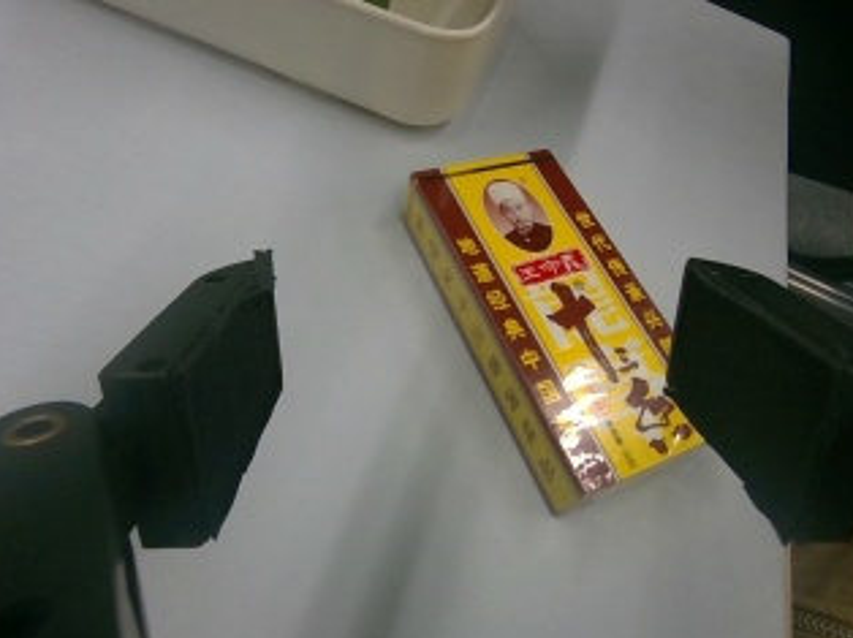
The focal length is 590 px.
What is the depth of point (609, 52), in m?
0.316
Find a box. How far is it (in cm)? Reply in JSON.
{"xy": [566, 332], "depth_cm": 18.1}
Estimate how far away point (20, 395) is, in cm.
15.9
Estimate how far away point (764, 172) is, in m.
0.290
